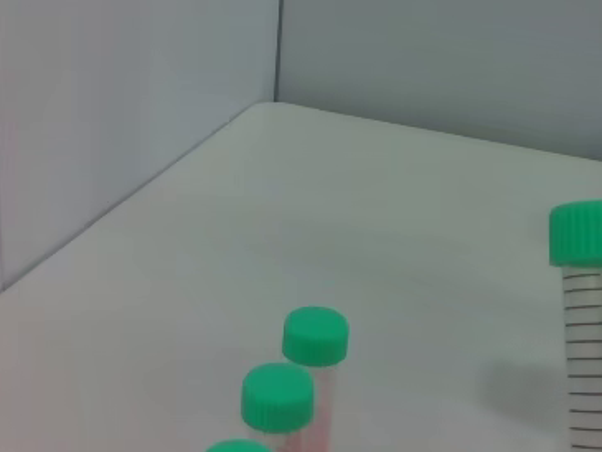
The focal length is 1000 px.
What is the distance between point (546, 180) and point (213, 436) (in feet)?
1.277

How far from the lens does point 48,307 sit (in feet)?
1.747

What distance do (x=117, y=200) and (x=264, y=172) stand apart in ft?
0.374

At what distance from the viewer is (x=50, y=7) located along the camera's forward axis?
520 mm

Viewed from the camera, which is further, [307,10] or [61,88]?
[307,10]

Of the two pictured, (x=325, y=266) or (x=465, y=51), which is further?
(x=465, y=51)

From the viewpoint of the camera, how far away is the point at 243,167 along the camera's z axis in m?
0.715

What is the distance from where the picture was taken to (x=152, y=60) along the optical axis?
25.07 inches

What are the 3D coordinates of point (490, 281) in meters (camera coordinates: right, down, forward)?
(0.113, 0.033, 0.596)

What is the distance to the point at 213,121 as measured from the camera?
753 millimetres

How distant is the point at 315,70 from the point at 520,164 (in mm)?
190

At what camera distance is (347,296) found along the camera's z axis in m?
0.566

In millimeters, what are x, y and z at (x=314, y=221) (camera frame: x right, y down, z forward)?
(8, -3, 647)

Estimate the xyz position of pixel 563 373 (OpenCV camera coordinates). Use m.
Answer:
(0.135, 0.076, 0.513)

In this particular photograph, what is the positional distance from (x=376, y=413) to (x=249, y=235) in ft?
0.606

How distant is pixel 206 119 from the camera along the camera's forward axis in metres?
0.738

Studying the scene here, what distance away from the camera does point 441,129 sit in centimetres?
82.3

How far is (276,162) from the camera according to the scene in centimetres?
72.7

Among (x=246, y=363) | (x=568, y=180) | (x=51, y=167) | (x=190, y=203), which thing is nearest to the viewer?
(x=246, y=363)

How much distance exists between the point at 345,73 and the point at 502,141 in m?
0.141

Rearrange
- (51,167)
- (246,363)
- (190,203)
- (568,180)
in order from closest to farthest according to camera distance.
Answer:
(246,363) → (51,167) → (190,203) → (568,180)

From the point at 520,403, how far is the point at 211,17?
35.8 centimetres

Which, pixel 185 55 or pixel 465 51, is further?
pixel 465 51
